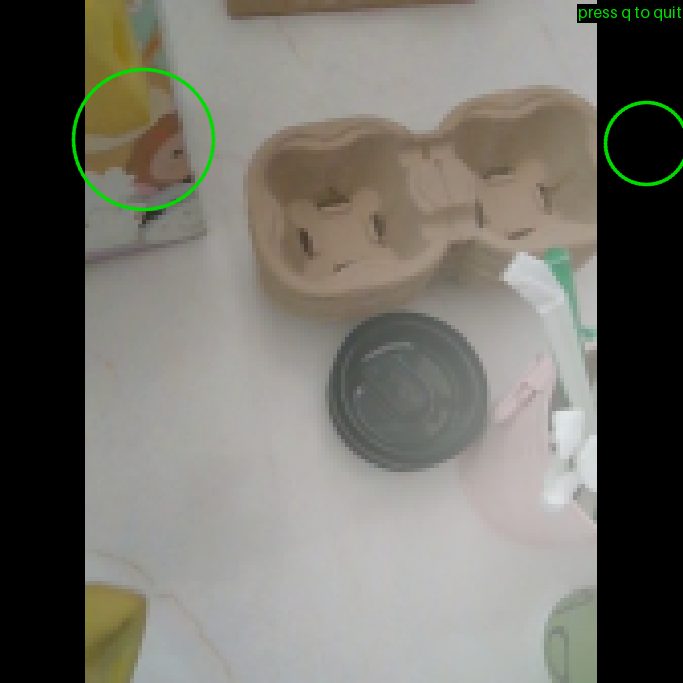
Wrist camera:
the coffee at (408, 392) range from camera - 335mm
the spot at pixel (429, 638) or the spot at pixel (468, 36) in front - the spot at pixel (429, 638)
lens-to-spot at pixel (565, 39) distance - 476mm
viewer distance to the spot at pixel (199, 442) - 336mm
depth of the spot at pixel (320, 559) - 324mm
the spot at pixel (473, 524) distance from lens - 341mm
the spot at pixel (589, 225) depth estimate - 315mm
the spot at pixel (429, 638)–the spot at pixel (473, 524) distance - 69mm
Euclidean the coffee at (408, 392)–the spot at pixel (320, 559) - 109mm
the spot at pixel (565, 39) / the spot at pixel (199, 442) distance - 434mm
